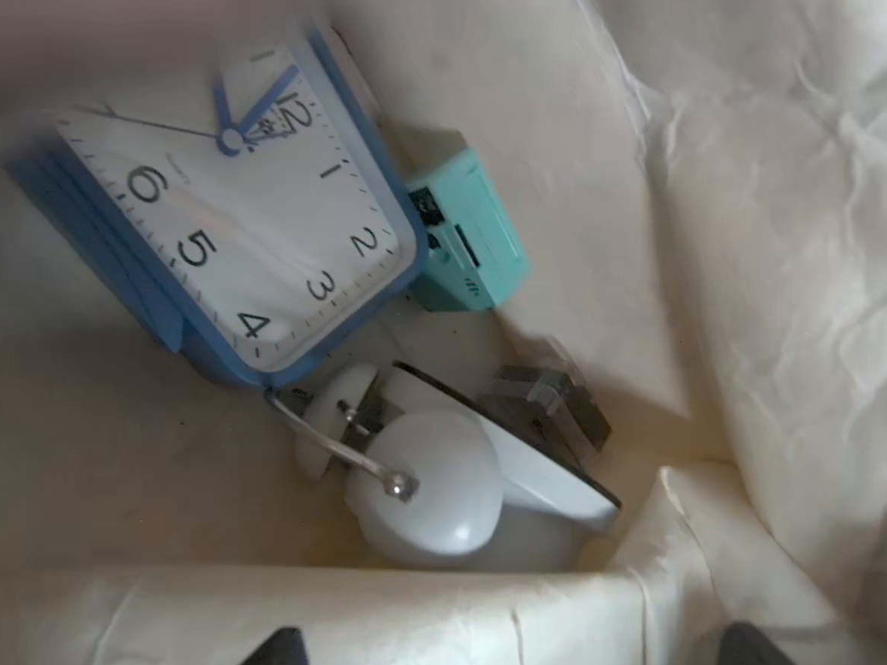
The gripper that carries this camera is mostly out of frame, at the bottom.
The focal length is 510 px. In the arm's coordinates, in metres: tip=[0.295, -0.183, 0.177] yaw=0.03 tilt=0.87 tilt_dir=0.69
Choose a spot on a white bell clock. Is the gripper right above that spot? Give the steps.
White bell clock: pixel (438, 497)
Where the gripper would land: (365, 568)
Gap right in the picture: about 0.023 m
Gap up in the picture: about 0.014 m
Picture right, in the arm's axes = (cos(yaw), sin(yaw)) = (cos(0.03), sin(0.03)) = (1.000, 0.030)
Picture up, in the arm's axes = (-sin(yaw), cos(yaw)) = (-0.030, 1.000)
Move = gap right * picture right + gap up * picture up = 0.023 * (1.000, 0.030) + 0.014 * (-0.030, 1.000) = (0.023, 0.015) m
New position = tip + move = (0.295, -0.183) + (0.023, 0.015) = (0.318, -0.168) m
Length of the move = sqrt(0.023^2 + 0.015^2) = 0.027 m
Lined up (within 0.02 m)? 0.027 >= 0.02, so no
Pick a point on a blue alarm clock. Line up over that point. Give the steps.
Blue alarm clock: pixel (249, 232)
Where the gripper would land: (365, 568)
Gap right in the picture: about -0.009 m
Gap up in the picture: about 0.098 m
Picture right, in the arm's axes = (cos(yaw), sin(yaw)) = (cos(0.03), sin(0.03)) = (1.000, 0.030)
Picture up, in the arm's axes = (-sin(yaw), cos(yaw)) = (-0.030, 1.000)
Move = gap right * picture right + gap up * picture up = -0.009 * (1.000, 0.030) + 0.098 * (-0.030, 1.000) = (-0.012, 0.098) m
New position = tip + move = (0.295, -0.183) + (-0.012, 0.098) = (0.283, -0.085) m
Length of the move = sqrt((-0.012)^2 + 0.098^2) = 0.099 m
Lined up to begin with (within 0.02 m)? 0.099 >= 0.02, so no
